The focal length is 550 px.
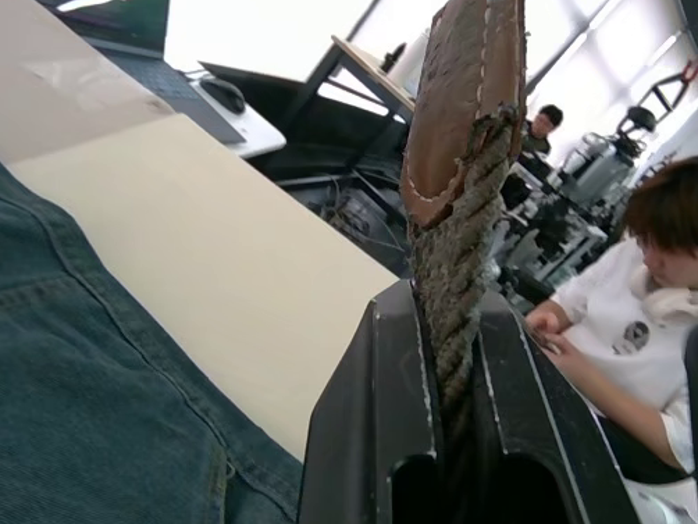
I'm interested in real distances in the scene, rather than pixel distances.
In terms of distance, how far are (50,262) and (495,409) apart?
11.31 inches

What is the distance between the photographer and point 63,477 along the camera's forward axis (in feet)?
0.713

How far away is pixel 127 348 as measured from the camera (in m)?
0.283

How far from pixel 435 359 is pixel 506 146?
2.8 centimetres

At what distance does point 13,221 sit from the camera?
29.4 cm

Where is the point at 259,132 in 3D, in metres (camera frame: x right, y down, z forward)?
(-0.187, -0.272, 1.180)

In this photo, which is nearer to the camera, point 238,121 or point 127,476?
point 127,476

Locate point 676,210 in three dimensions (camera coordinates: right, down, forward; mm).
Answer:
(538, -85, 867)

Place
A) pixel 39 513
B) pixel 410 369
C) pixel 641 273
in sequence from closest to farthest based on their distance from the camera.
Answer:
pixel 410 369
pixel 39 513
pixel 641 273

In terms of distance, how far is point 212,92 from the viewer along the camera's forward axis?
3.878 ft

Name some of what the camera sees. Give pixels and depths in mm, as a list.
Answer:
- braided belt (463, 182): 69 mm

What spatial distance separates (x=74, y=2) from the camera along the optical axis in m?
0.900

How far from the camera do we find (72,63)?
50.6cm

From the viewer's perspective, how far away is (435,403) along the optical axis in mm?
61

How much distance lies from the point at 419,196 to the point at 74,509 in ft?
0.667

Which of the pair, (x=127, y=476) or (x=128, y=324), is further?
(x=128, y=324)

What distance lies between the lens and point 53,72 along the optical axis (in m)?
0.471

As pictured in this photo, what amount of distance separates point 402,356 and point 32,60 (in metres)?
0.506
